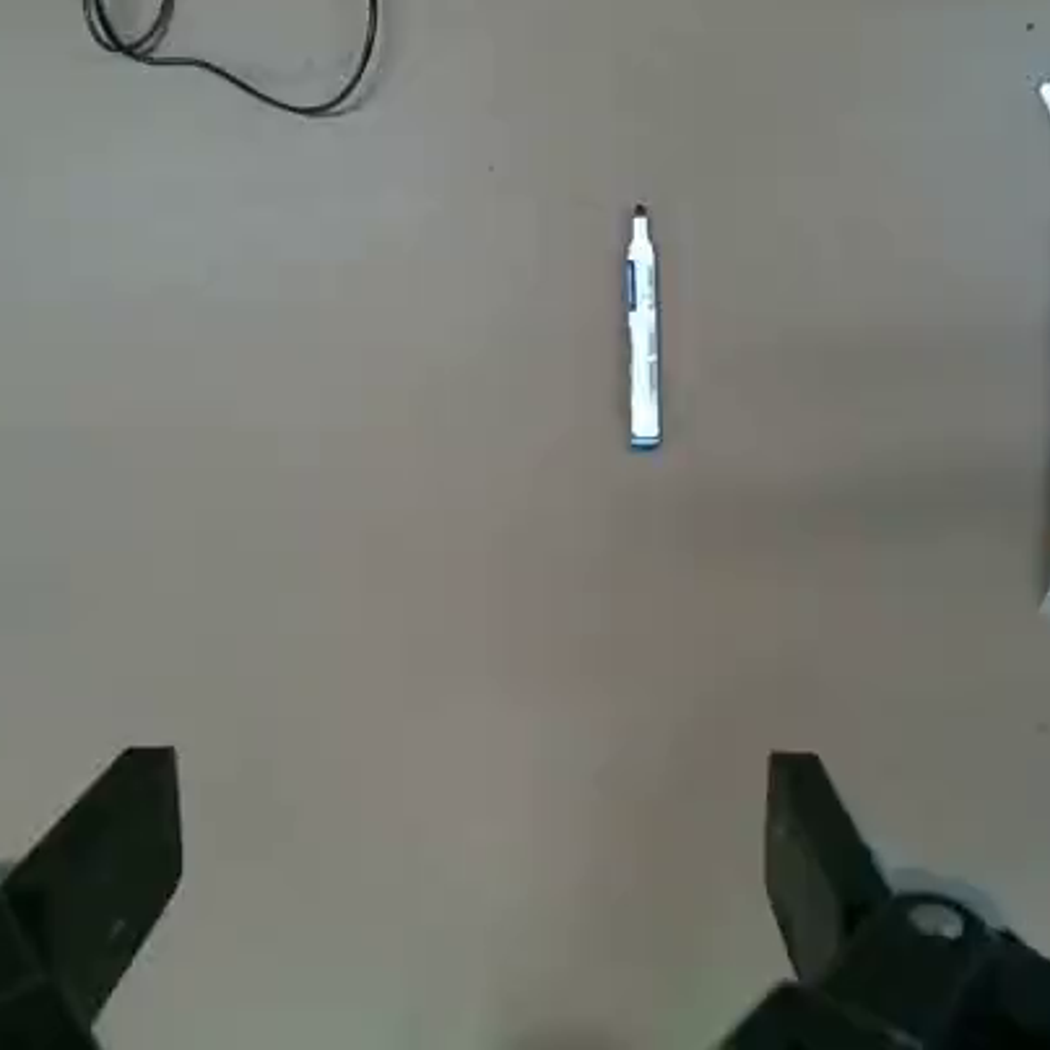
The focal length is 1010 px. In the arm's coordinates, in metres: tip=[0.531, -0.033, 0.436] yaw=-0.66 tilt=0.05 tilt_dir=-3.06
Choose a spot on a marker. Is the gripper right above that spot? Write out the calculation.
Marker: pixel (640, 256)
Where the gripper would land: (558, 408)
Gap right in the picture ≈ 0.045 m
Gap up in the picture ≈ 0.086 m
Picture right, in the arm's axes = (cos(yaw), sin(yaw)) = (cos(-0.66), sin(-0.66)) = (0.790, -0.613)
Picture up, in the arm's axes = (-sin(yaw), cos(yaw)) = (0.613, 0.790)
Move = gap right × picture right + gap up × picture up = 0.045 × (0.790, -0.613) + 0.086 × (0.613, 0.790) = (0.088, 0.040) m
Target = tip + move = (0.531, -0.033) + (0.088, 0.040) = (0.619, 0.007) m
Distance to move = √(0.088² + 0.040²) = 0.097 m
Lined up (within 0.02 m)? 0.097 ≥ 0.02, so no
